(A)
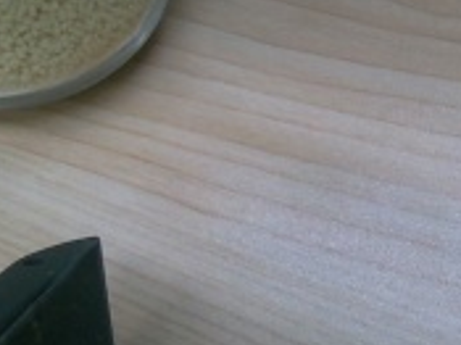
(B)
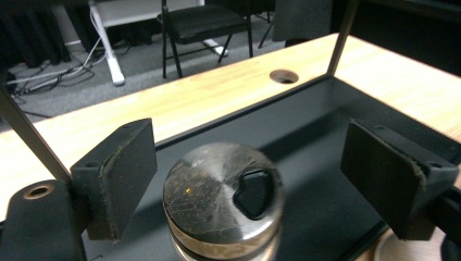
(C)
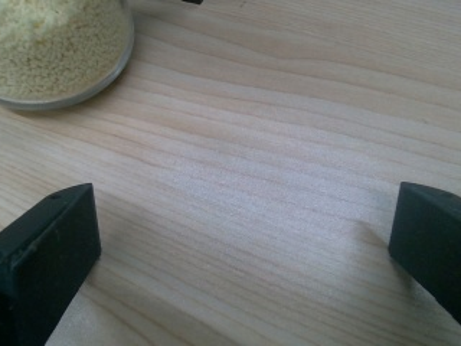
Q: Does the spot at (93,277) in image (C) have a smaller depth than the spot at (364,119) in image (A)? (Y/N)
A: Y.
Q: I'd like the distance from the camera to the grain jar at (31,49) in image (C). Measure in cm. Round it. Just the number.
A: 13
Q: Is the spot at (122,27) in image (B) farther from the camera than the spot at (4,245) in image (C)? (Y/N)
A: Y.
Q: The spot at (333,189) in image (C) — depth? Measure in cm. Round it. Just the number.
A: 15
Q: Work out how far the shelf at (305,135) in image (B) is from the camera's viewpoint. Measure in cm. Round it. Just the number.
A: 26
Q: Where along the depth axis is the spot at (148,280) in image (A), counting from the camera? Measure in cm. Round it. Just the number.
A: 15
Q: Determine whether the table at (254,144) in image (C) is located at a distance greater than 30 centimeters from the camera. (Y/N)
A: N.
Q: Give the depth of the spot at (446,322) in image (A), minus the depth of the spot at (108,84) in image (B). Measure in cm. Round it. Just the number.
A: -147
